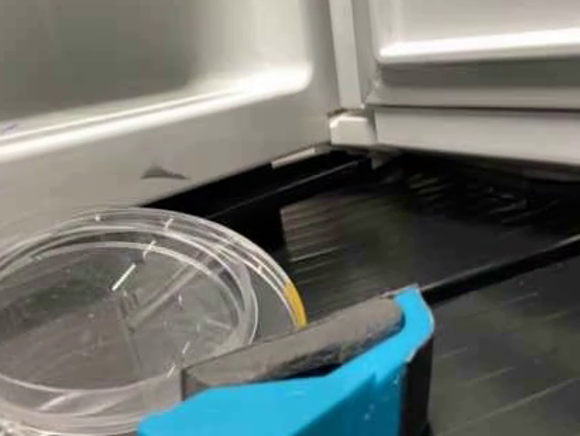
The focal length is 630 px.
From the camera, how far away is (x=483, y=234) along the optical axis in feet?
0.908

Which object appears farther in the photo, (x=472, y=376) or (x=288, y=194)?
(x=288, y=194)

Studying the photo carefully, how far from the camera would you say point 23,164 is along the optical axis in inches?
9.05

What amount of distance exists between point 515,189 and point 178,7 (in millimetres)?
223

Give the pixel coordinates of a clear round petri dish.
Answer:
(100, 319)

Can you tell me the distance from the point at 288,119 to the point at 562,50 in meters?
0.142

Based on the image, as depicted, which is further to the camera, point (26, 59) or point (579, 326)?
point (26, 59)

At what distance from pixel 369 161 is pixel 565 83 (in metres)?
0.132

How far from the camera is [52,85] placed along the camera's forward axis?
1.614ft

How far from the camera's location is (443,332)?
20.1 centimetres

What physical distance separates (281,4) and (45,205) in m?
0.159

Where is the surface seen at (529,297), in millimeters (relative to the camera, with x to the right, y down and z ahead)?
(82, 27, 214)

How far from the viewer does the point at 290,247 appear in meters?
0.302

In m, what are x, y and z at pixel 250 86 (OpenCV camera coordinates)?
(-0.020, -0.068, 0.331)

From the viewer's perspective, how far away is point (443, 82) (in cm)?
26.6

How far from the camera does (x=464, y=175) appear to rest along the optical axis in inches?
14.44

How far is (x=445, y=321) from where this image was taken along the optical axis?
0.208 meters

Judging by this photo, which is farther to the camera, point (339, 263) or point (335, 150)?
point (335, 150)
